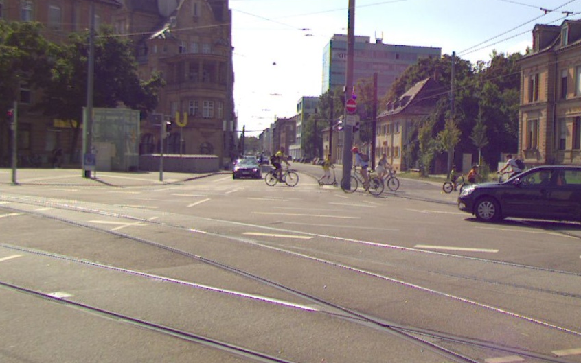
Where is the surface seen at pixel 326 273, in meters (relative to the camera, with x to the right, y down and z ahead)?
(0.47, 1.10, 8.48)

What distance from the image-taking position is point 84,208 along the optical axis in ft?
59.0

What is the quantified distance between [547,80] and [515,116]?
14.3 m

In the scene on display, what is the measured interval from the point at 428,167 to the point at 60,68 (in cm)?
3231

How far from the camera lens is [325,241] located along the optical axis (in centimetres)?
1167

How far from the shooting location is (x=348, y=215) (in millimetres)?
16095

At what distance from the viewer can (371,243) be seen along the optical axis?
452 inches

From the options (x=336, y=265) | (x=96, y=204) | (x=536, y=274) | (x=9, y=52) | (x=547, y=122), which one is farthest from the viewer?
(x=547, y=122)

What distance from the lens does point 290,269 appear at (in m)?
8.83

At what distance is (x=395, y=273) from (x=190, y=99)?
71845 millimetres

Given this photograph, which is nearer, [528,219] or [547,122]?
[528,219]

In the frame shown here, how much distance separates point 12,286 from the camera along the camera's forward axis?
7.78 m

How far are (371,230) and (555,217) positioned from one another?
496cm

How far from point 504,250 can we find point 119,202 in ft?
41.0

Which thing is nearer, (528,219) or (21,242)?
(21,242)

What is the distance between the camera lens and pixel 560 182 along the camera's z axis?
49.9ft

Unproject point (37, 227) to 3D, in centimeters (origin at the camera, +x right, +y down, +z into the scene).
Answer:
(-464, 82, 1355)

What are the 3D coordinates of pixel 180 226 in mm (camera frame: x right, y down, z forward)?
(-2122, 853, 14120)

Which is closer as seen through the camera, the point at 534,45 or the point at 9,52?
the point at 9,52

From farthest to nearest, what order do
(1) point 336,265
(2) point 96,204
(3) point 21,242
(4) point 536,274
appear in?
(2) point 96,204 > (3) point 21,242 > (1) point 336,265 > (4) point 536,274

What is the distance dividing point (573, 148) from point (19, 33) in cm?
4429

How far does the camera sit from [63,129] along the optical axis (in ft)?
221

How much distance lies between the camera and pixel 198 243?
11.3 metres
